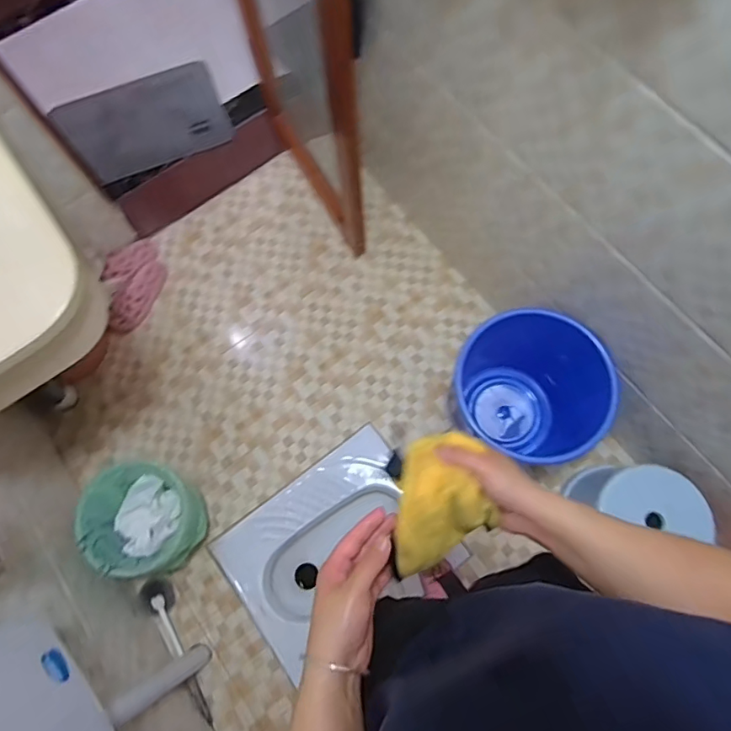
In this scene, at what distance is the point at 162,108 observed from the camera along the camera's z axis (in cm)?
179.0

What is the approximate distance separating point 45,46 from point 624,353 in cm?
191.8

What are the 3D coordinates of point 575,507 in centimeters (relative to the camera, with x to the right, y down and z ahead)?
(20.3, 13.7, 49.4)

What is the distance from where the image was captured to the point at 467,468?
0.522 m

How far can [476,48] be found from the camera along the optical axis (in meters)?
0.925

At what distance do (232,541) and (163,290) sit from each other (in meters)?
0.789

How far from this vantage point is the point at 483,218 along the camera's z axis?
1267mm

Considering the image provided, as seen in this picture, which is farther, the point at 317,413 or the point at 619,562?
the point at 317,413

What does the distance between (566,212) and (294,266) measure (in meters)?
0.875

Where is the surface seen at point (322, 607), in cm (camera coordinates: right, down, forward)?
(-3.6, 20.5, 43.3)

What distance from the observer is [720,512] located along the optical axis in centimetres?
109.4

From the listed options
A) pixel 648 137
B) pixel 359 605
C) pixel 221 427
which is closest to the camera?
pixel 359 605

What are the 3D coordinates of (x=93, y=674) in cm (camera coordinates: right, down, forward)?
(-52.7, 59.8, 99.0)

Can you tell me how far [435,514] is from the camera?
520 mm

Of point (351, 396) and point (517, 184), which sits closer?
point (517, 184)

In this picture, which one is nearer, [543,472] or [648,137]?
[648,137]

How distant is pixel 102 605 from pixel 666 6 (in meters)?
1.413

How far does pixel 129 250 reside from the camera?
1.622 metres

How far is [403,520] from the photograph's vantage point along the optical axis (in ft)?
1.684

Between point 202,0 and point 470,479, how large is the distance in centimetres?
181.1

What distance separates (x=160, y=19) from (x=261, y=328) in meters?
1.068

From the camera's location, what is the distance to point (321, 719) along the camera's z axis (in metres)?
0.391

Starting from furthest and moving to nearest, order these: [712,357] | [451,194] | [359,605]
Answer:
[451,194] > [712,357] > [359,605]
